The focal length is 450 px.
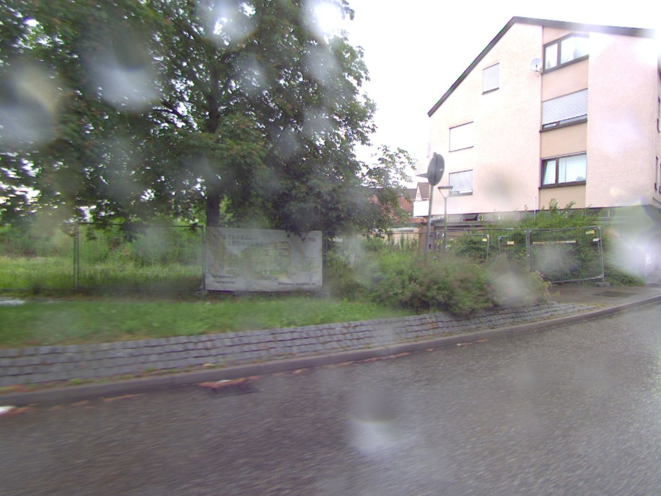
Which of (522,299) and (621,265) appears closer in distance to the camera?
(522,299)

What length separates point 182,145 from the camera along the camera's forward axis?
11281 millimetres

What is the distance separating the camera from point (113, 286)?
1268cm

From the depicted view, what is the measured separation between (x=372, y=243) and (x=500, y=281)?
17500mm

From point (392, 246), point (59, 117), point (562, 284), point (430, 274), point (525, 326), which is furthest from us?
point (392, 246)

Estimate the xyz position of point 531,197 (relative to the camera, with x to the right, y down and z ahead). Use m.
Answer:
(10.14, -2.46, 22.36)

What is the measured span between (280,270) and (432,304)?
6060 mm

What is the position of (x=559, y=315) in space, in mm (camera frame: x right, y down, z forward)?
(4869, 1373, 9371)

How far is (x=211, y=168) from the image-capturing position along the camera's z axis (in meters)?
10.2

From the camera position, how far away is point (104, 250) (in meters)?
22.0

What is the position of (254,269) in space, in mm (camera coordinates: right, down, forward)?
(-2199, 601, 12996)

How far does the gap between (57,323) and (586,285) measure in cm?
1509

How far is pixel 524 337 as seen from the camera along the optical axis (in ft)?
27.7

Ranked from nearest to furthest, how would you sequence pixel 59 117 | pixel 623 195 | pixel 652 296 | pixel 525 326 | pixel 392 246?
pixel 59 117, pixel 525 326, pixel 652 296, pixel 623 195, pixel 392 246

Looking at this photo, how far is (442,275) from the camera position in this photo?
822 cm

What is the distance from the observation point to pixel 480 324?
8032mm

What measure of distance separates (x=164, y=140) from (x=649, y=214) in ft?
69.1

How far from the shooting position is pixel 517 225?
56.5 feet

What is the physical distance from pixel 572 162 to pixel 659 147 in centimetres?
844

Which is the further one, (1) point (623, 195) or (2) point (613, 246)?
(1) point (623, 195)

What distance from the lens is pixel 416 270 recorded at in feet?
26.3

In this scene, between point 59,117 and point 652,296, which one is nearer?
point 59,117

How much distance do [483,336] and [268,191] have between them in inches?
274
